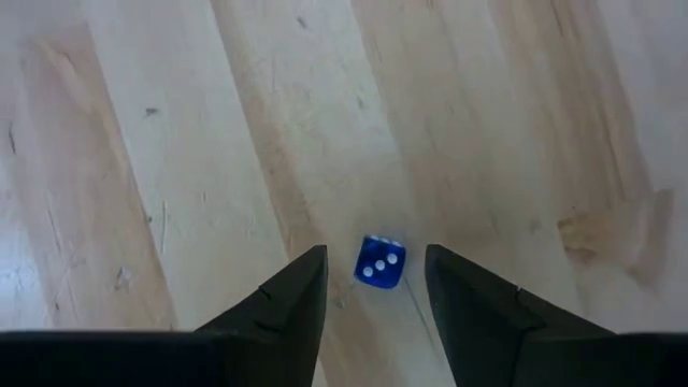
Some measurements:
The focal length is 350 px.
the small blue die located at (378, 270) width: 0.013 m.
